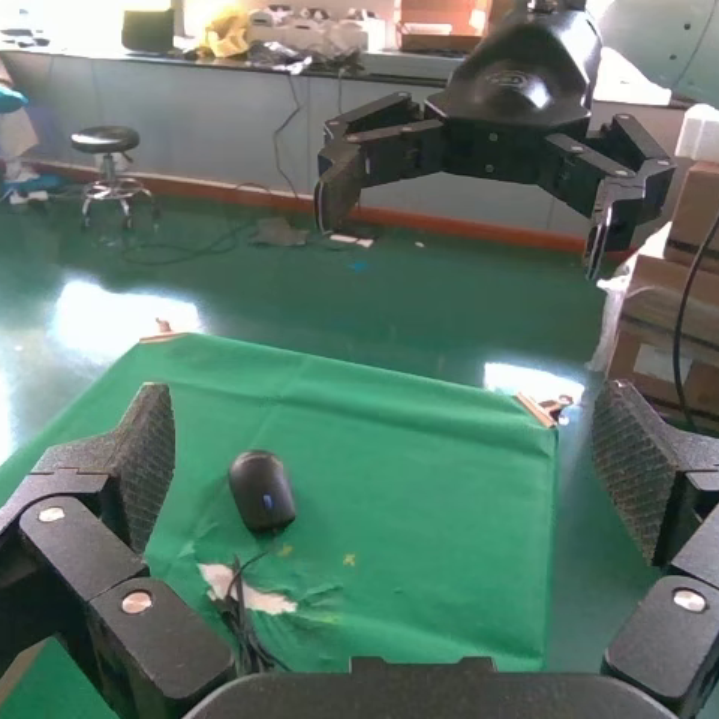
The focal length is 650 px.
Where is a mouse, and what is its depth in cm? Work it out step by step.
Position in the image: (261, 492)
Edge pixels: (251, 451), (271, 530)
Size in pixels = sqrt((271 - 251)**2 + (530 - 451)**2) = 81 px
Physical size ~ 8.4 cm
Depth = focal length * physical size / size in pixels = 650 * 8.4 / 81 = 67.4 cm
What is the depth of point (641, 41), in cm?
48.4
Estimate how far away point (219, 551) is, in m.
0.632
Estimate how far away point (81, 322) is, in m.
2.436
